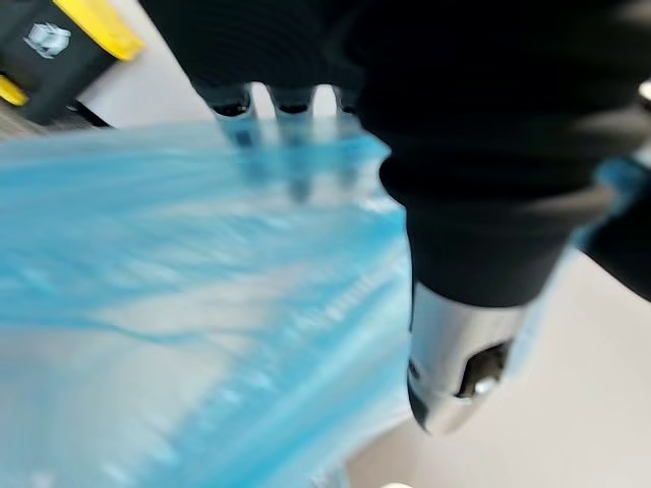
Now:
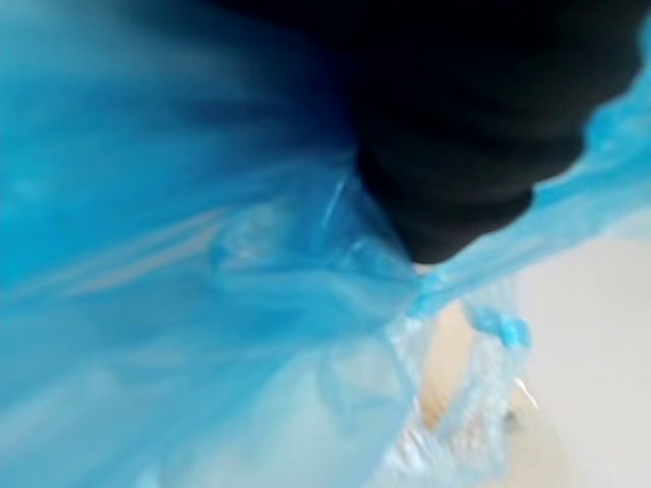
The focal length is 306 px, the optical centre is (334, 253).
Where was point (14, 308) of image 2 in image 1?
out of view
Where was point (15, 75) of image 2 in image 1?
out of view
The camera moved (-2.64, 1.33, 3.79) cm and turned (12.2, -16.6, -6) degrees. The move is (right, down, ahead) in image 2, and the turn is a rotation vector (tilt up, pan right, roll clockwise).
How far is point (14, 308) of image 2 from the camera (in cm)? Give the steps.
Same point in image 1: out of view, so can't triangulate
Depth by eye ≈ 9.5 cm
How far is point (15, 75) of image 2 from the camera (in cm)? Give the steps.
Same point in image 1: out of view, so can't triangulate
Depth by eye ≈ 7.6 cm
